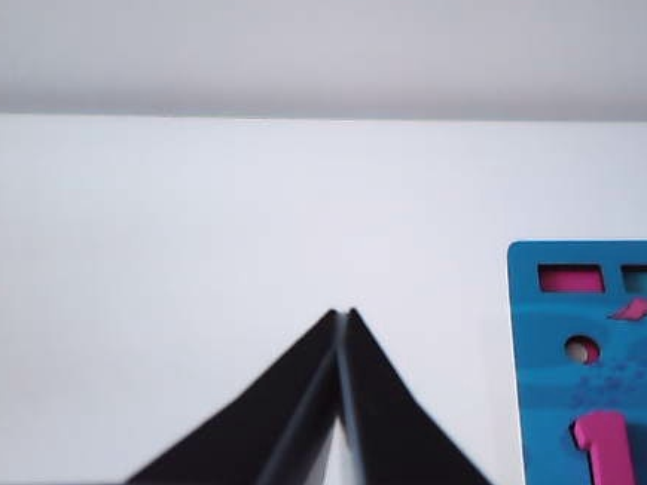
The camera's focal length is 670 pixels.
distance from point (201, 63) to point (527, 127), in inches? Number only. 11.6
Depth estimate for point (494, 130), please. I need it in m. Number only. 0.557
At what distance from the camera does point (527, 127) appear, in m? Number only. 0.558
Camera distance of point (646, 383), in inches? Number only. 10.0
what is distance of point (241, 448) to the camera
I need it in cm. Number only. 7.4
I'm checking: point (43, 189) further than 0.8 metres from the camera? No
